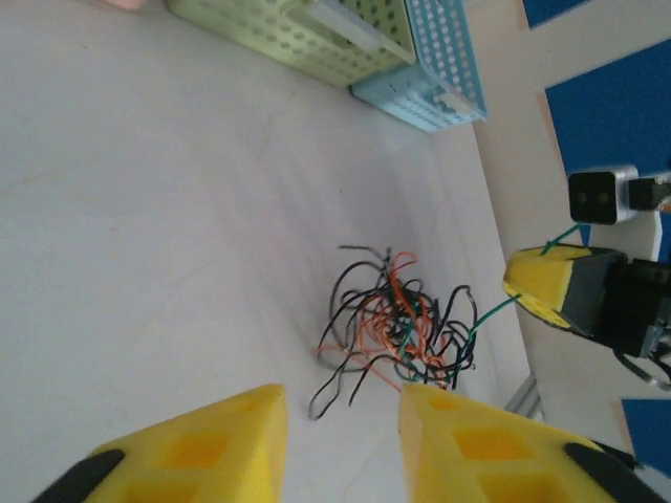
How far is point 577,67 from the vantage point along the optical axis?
0.69m

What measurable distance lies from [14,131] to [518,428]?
9.03 inches

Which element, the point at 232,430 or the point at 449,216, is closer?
the point at 232,430

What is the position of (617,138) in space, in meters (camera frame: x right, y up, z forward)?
(0.455, 0.182, 0.661)

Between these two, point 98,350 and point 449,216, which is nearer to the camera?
point 98,350

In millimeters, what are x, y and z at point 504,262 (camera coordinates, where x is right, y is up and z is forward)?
(304, -21, 742)

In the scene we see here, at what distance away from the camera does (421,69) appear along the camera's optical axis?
384 mm

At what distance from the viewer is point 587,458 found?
6.1cm

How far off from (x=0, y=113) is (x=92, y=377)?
12.7 centimetres

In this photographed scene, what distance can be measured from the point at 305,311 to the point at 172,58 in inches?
7.68

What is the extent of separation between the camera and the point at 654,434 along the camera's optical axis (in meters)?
0.65

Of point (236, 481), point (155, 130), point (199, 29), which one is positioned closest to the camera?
point (236, 481)

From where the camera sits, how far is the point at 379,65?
0.37 m

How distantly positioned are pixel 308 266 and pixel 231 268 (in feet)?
0.25

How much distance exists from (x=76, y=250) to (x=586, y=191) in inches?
13.36

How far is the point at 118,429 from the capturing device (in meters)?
0.19

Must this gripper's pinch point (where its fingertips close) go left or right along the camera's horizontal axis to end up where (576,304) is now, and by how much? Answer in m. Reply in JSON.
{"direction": "right", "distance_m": 0.160}

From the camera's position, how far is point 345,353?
0.34m

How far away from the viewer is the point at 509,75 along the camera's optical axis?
752mm

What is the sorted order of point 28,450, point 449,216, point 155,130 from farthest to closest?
point 449,216 → point 155,130 → point 28,450

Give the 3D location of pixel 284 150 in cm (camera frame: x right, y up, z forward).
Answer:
(-4.1, 8.1, 33.2)

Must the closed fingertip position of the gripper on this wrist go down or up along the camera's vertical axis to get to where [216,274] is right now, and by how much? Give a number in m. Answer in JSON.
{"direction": "up", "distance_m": 0.021}

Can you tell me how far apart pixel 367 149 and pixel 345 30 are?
0.15 m

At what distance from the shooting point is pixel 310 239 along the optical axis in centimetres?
33.5

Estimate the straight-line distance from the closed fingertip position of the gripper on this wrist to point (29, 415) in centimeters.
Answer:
15.3

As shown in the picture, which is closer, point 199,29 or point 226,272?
point 226,272

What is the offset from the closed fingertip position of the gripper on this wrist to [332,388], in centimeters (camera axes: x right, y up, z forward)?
(-0.4, -7.1, 22.4)
